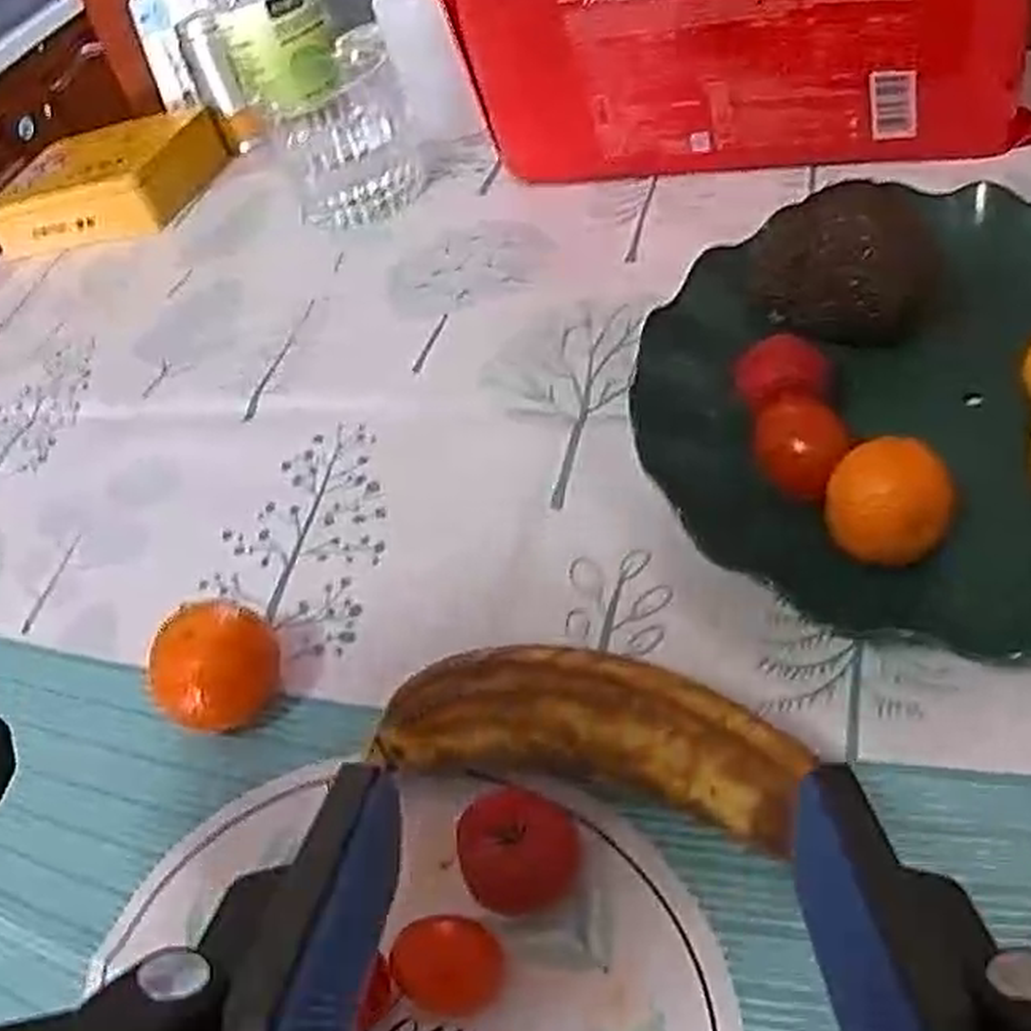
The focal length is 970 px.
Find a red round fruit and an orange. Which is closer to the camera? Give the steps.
Red round fruit: at (514, 834), depth ≈ 24.5 cm
Orange: at (887, 505), depth ≈ 28.0 cm
Compare the depths: 24.5 < 28.0
Closer to the camera: red round fruit
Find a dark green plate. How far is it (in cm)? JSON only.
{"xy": [1019, 583], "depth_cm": 28.2}
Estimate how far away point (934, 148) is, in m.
0.455
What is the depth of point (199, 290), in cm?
52.5
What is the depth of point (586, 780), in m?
0.279
